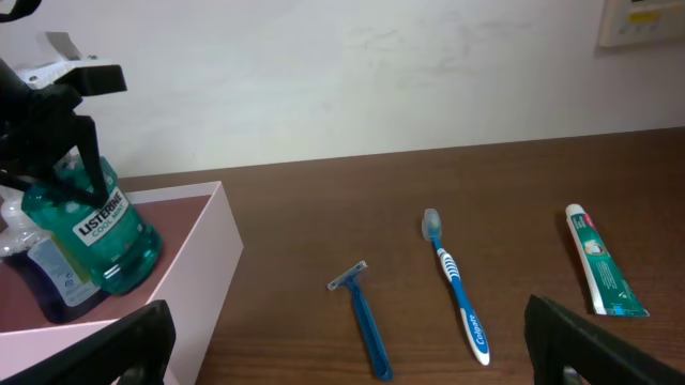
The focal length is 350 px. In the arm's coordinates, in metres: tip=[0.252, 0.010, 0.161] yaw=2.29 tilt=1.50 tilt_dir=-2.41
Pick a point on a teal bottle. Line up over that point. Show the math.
Teal bottle: pixel (112, 242)
Where the gripper would land: below the picture
Offset right in the picture ≈ -0.240 m
Offset up in the picture ≈ 0.204 m
Picture right, in the arm's axes = (cos(yaw), sin(yaw)) = (cos(2.29), sin(2.29)) = (-0.659, 0.752)
Picture up, in the arm's axes = (-sin(yaw), cos(yaw)) = (-0.752, -0.659)
Move = offset right · picture right + offset up · picture up = -0.240 · (-0.659, 0.752) + 0.204 · (-0.752, -0.659) = (0.005, -0.315) m
Target = tip + move = (0.252, 0.010) + (0.005, -0.315) = (0.257, -0.305) m
Distance to move = √(0.005² + (-0.315)²) = 0.315 m
Lined up before the move (within 0.02 m)? 0.315 ≥ 0.02, so no
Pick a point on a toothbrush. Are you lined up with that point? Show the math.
Toothbrush: pixel (431, 228)
Where the gripper would land: below the picture
Offset right in the picture ≈ 0.080 m
Offset up in the picture ≈ 0.253 m
Picture right, in the arm's axes = (cos(yaw), sin(yaw)) = (cos(2.29), sin(2.29)) = (-0.659, 0.752)
Picture up, in the arm's axes = (-sin(yaw), cos(yaw)) = (-0.752, -0.659)
Move = offset right · picture right + offset up · picture up = 0.080 · (-0.659, 0.752) + 0.253 · (-0.752, -0.659) = (-0.243, -0.107) m
Target = tip + move = (0.252, 0.010) + (-0.243, -0.107) = (0.009, -0.097) m
Distance to move = √((-0.243)² + (-0.107)²) = 0.266 m
Lined up (within 0.02 m)? 0.266 ≥ 0.02, so no
